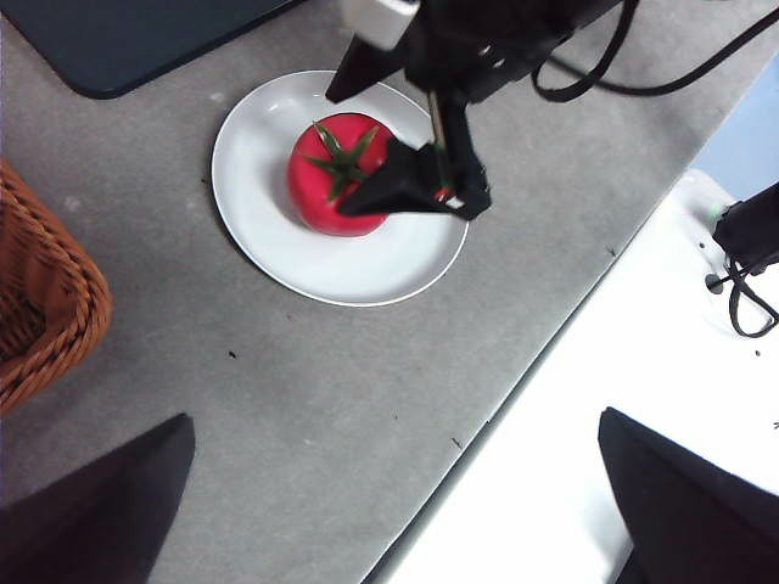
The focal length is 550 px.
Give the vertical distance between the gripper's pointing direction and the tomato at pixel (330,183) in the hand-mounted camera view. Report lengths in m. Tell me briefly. Jog 0.014 metres up.
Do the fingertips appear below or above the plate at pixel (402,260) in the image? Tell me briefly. The fingertips appear below the plate at pixel (402,260) in the image.
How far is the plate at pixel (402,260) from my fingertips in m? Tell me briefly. It measures 0.287 metres.
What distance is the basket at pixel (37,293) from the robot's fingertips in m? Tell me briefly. About 0.269 metres straight-line.
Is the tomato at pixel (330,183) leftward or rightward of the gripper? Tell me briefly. Hmm, left.
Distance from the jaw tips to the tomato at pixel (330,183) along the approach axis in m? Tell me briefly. Looks like 0.246 metres.
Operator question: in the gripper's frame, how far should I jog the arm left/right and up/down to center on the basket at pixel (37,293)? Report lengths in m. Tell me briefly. It's 0.198 metres left and 0.036 metres down.
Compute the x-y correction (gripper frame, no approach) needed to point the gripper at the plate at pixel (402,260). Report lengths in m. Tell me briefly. The gripper should go 0.001 metres right and 0.049 metres down.
